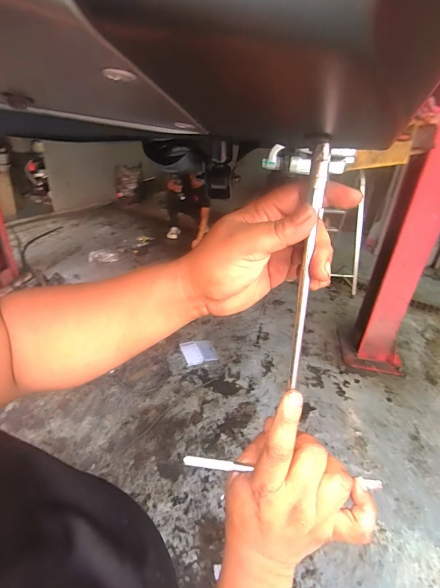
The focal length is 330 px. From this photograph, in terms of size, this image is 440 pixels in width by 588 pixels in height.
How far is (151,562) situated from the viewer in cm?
33.4

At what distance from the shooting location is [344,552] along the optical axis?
52.50 inches

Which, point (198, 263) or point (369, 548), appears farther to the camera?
point (369, 548)

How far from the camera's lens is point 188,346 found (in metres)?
2.258

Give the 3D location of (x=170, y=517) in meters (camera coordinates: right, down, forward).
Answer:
(-0.207, 0.922, 1.384)

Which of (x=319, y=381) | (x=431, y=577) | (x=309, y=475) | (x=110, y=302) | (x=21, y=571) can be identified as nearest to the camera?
(x=21, y=571)

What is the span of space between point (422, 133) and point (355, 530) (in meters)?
1.697

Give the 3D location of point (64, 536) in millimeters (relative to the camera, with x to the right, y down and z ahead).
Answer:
(-126, 197, 271)

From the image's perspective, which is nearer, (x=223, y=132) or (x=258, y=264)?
(x=223, y=132)

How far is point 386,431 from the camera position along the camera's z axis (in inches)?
71.36

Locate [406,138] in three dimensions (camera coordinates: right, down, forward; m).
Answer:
(0.798, -0.668, 1.433)

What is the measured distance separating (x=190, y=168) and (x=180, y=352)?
165.6 cm

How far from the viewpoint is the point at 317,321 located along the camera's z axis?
261.3cm

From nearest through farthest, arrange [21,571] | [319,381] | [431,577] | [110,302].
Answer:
[21,571] → [110,302] → [431,577] → [319,381]

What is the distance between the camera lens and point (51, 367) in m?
0.334

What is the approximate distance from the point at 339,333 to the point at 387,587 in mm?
1530

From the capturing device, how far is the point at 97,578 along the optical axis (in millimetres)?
272

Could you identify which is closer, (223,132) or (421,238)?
(223,132)

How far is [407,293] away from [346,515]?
6.597ft

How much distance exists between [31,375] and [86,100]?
0.262 m

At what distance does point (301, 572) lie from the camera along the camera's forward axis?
4.130 feet

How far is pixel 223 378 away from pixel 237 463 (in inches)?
69.88

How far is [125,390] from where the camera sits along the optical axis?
1.928 meters
